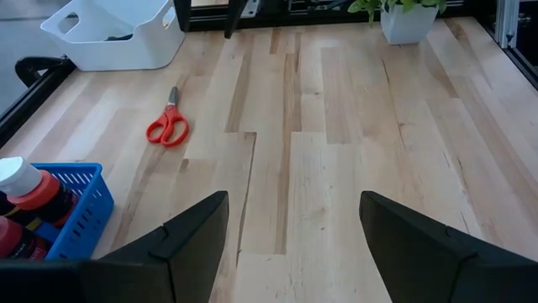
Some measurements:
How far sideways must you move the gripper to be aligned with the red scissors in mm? 150 mm to the left, approximately.
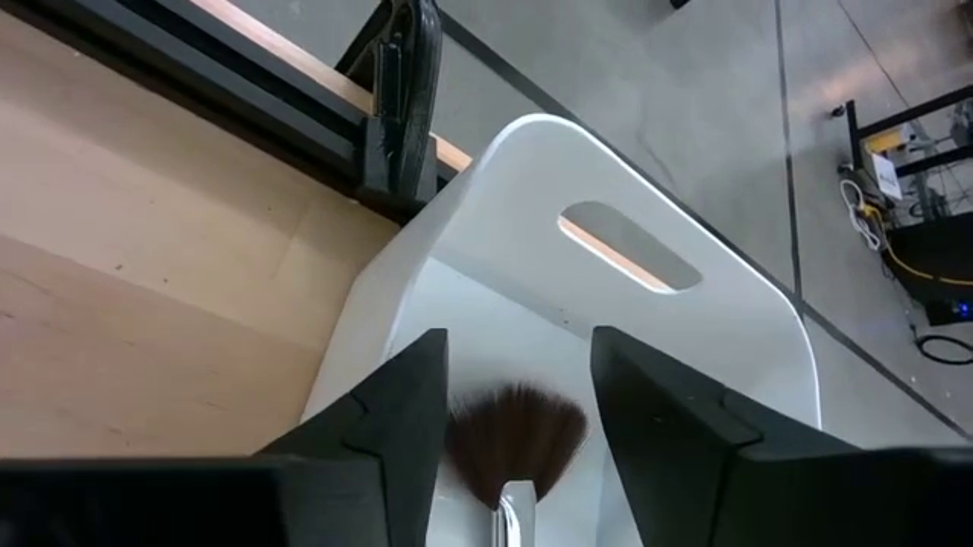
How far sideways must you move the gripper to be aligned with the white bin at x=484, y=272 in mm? 11 mm to the left, approximately.
